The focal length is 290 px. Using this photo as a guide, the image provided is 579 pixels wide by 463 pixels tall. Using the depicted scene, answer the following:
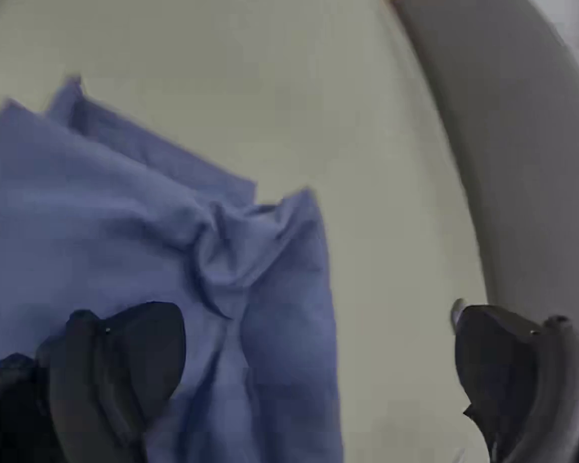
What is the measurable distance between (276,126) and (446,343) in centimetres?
41.9

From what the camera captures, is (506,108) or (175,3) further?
(506,108)

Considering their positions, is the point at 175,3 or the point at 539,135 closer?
the point at 175,3

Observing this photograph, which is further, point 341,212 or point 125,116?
point 341,212

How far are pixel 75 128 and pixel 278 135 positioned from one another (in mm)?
174

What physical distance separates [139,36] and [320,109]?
0.21 metres

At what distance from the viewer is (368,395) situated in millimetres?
257

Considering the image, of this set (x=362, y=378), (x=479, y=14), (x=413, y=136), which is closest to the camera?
(x=362, y=378)

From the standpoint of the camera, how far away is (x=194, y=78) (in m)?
0.20

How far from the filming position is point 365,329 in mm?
278

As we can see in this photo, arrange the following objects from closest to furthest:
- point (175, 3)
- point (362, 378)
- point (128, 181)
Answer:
1. point (128, 181)
2. point (175, 3)
3. point (362, 378)

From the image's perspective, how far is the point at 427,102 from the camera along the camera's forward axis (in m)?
0.71

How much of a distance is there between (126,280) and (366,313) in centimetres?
22.7

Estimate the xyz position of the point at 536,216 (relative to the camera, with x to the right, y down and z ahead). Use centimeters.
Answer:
(61.5, -0.7, 53.8)

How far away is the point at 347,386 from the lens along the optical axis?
0.24 metres

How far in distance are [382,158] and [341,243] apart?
7.14 inches

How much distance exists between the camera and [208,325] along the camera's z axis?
0.561ft

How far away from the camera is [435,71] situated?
77.4 centimetres

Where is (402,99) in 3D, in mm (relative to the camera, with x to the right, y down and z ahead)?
(247, -284, 542)

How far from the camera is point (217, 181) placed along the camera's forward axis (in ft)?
0.65

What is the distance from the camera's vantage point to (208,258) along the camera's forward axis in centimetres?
17.6

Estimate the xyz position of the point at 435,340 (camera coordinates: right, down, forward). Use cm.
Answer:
(21.2, 17.5, 38.0)

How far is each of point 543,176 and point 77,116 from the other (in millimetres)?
866
